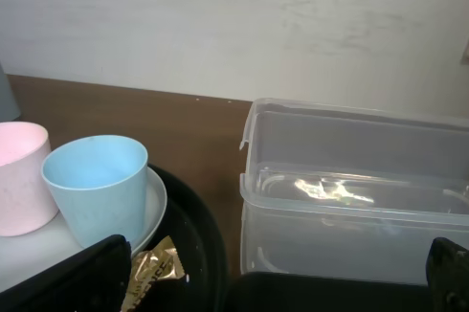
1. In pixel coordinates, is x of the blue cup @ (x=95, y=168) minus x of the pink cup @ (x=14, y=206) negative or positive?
positive
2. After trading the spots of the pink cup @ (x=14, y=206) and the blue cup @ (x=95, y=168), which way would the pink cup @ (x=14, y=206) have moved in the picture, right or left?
right
